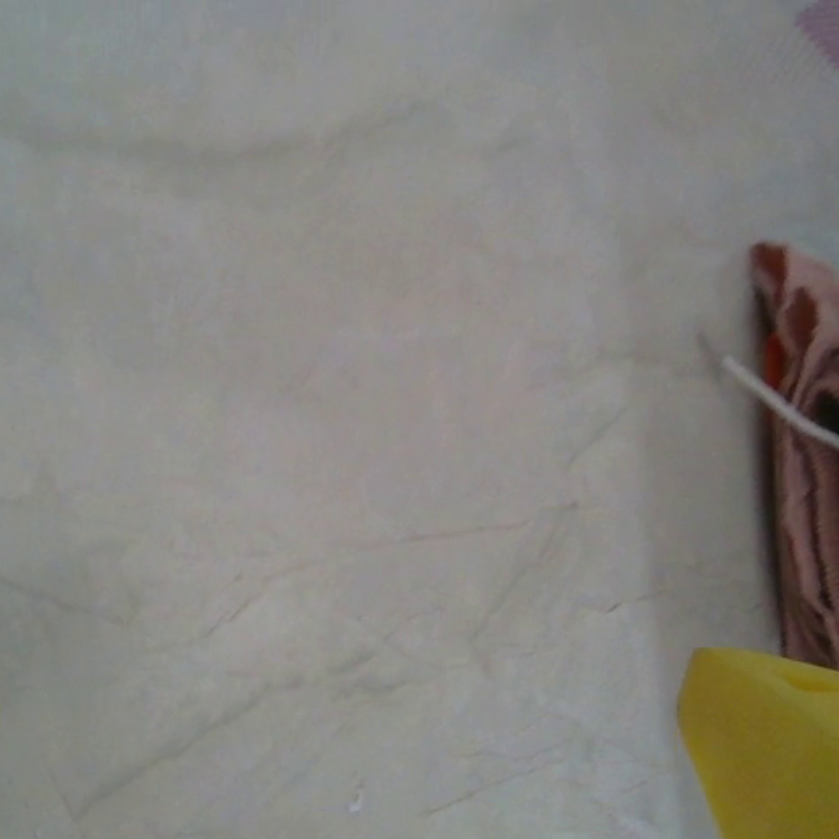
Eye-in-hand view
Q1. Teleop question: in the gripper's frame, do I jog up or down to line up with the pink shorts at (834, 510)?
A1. down

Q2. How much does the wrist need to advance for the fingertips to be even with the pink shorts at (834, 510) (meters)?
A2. about 0.256 meters

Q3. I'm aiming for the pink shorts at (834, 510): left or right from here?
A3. right

